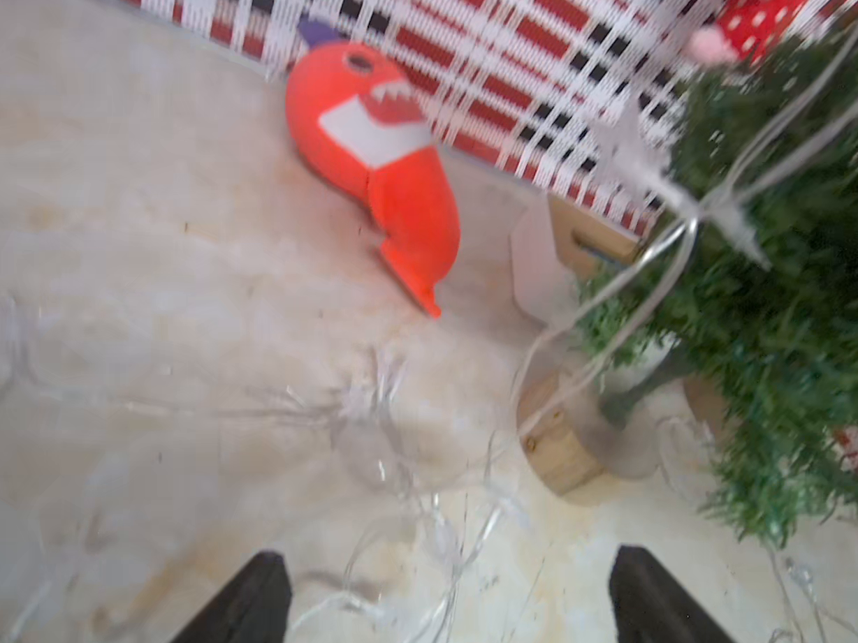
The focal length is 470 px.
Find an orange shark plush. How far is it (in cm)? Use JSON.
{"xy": [360, 130], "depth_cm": 34.5}
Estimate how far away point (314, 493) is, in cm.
25.4
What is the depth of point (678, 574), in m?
0.354
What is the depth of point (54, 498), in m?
0.199
